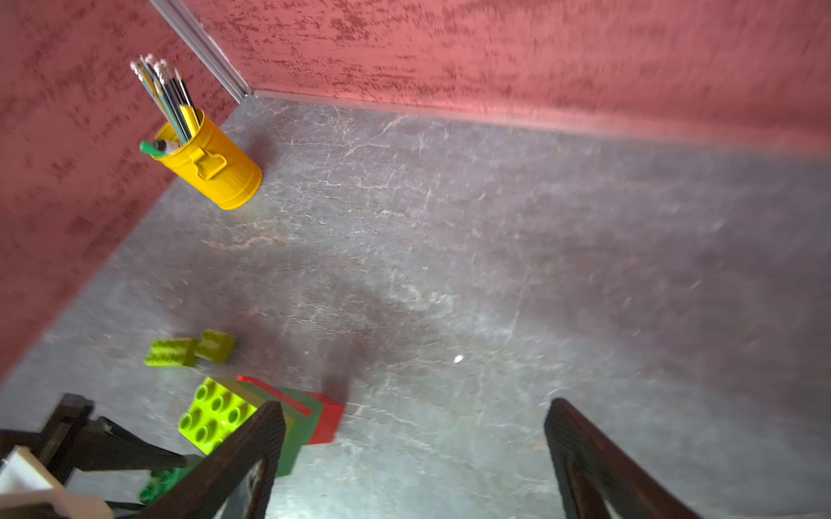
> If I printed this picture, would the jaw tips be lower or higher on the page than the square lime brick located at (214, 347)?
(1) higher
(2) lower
(2) lower
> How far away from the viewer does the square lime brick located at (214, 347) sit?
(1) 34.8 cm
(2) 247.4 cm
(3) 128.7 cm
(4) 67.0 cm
(1) 34.8 cm
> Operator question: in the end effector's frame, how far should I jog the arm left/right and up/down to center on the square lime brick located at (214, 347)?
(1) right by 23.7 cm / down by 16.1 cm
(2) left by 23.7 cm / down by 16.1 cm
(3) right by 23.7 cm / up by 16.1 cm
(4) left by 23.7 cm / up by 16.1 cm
(2) left by 23.7 cm / down by 16.1 cm
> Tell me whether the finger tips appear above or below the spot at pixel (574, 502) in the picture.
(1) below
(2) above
(2) above
